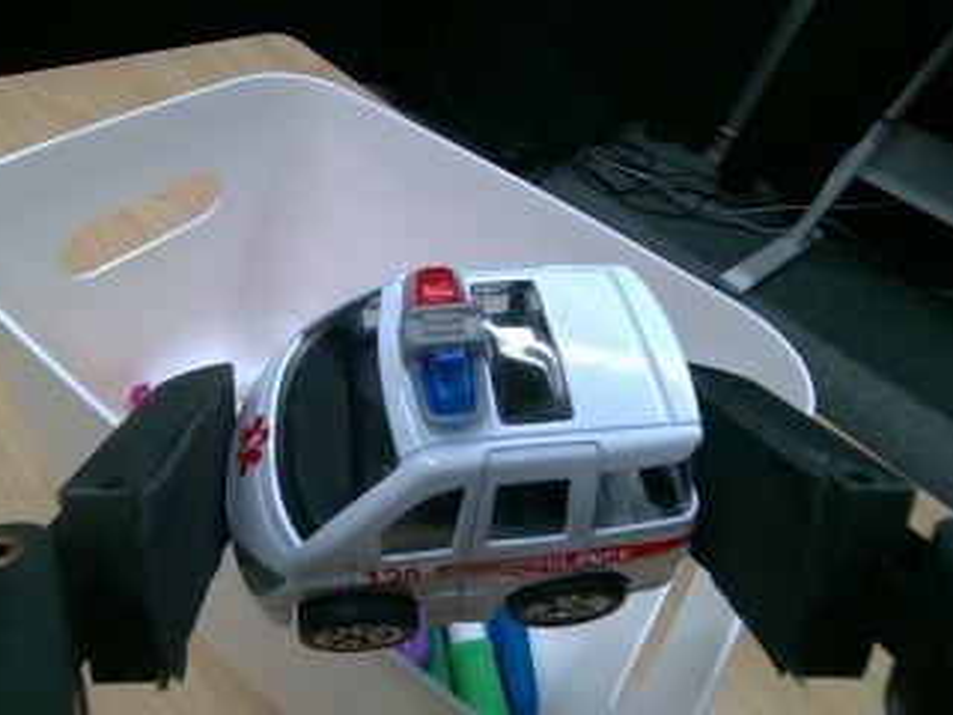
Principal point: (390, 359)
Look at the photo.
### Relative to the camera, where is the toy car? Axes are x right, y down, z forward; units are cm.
(0.9, 0.9, 7.4)

